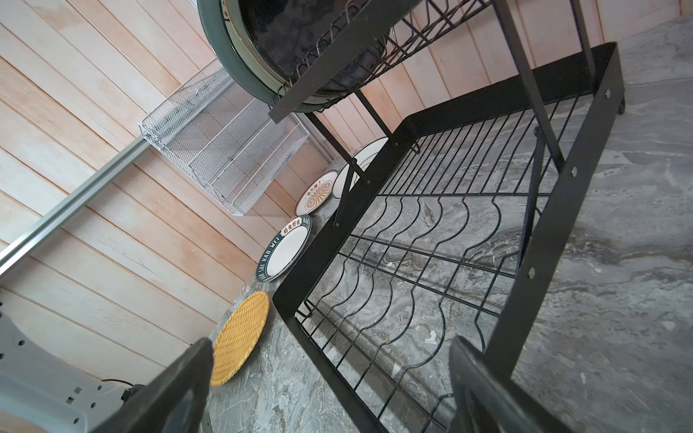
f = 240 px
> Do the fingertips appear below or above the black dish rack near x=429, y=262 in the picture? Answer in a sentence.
The fingertips appear below the black dish rack near x=429, y=262 in the picture.
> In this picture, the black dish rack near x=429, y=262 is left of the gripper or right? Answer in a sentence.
To center on the black dish rack near x=429, y=262, the arm must translate right.
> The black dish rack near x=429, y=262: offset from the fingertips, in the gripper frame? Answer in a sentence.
The gripper should go 130 millimeters to the right, 104 millimeters down and 185 millimeters forward.
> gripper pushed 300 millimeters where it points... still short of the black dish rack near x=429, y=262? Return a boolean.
False
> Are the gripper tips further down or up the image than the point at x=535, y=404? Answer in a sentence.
The gripper tips are further up in the image.
